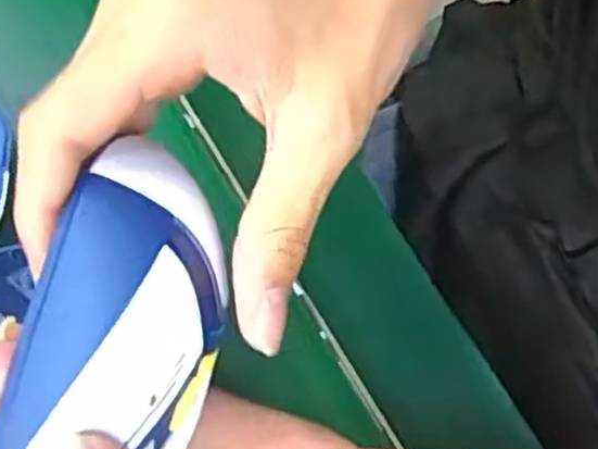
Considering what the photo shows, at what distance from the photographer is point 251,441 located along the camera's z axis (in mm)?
249

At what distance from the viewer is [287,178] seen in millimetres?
215

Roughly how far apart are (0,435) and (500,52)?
310mm

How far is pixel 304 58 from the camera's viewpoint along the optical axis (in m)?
0.213

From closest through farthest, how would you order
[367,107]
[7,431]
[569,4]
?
[7,431] → [367,107] → [569,4]

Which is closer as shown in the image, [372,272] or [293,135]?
[293,135]

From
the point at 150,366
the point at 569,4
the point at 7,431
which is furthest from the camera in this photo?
the point at 569,4

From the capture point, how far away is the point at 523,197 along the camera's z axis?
384 mm

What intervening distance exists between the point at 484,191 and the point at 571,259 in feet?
0.173

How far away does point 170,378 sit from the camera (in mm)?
200

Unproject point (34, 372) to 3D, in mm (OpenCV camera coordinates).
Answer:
(-62, 34, 182)

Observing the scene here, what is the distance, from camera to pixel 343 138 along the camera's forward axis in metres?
0.216

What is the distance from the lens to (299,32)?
211 mm

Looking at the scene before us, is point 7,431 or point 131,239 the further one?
point 131,239

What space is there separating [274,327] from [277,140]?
49mm

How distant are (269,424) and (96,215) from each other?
94 millimetres

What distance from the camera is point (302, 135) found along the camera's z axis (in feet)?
0.704

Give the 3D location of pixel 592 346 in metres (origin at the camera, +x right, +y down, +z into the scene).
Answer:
(0.118, 0.050, 0.349)

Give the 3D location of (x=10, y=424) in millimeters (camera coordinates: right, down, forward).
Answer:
(-65, 45, 176)

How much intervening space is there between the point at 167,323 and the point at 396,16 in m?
0.101

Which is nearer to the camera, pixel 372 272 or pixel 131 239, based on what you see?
pixel 131 239

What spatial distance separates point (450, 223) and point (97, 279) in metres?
0.240

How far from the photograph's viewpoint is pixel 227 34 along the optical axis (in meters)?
0.204
